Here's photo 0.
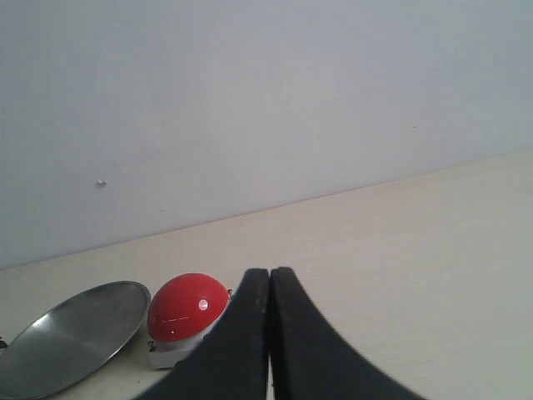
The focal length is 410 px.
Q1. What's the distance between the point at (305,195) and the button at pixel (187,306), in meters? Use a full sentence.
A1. Measured in 3D, the distance from the point at (305,195) to the button at pixel (187,306) is 0.329 meters.

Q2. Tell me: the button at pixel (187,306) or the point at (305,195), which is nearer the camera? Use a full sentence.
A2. The nearer to the camera, of the button at pixel (187,306) and the point at (305,195), is the button at pixel (187,306).

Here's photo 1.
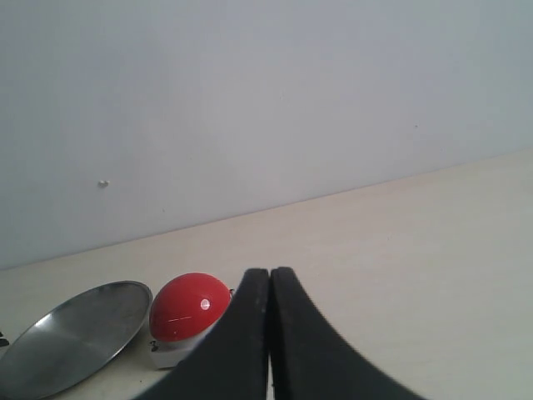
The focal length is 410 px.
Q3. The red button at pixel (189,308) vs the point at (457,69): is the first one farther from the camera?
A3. No

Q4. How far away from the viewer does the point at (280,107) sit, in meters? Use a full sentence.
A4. The point at (280,107) lies at roughly 0.639 meters from the camera.

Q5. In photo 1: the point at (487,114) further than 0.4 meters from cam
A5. Yes

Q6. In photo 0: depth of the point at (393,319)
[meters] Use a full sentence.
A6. Along the camera's viewing axis, the point at (393,319) is 0.401 meters out.

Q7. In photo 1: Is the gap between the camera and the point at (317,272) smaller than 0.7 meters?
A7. Yes

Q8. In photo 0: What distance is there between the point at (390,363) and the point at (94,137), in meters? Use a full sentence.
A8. distance from the point at (390,363) to the point at (94,137) is roughly 0.581 meters

